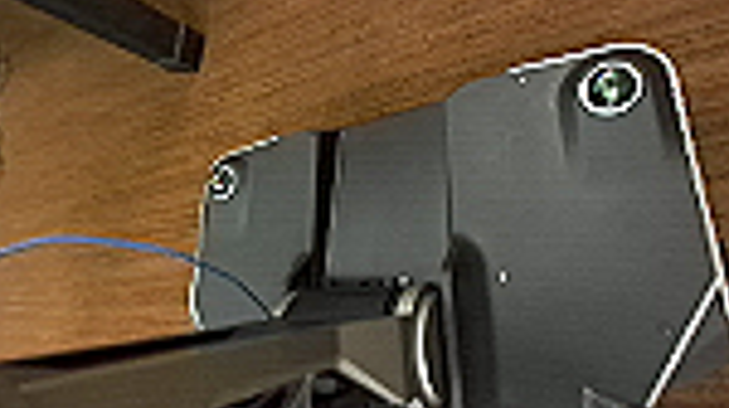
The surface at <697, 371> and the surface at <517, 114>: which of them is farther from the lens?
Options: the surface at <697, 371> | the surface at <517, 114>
the surface at <517, 114>

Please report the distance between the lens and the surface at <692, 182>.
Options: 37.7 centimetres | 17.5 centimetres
37.7 centimetres

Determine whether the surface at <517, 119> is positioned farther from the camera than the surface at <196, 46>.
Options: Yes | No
No

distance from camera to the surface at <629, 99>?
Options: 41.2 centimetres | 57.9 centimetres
41.2 centimetres

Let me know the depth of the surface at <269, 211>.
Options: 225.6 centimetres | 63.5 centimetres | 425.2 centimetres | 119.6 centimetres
63.5 centimetres

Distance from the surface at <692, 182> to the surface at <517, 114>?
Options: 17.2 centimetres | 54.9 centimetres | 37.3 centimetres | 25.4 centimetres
17.2 centimetres

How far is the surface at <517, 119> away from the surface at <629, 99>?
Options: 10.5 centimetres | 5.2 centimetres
10.5 centimetres

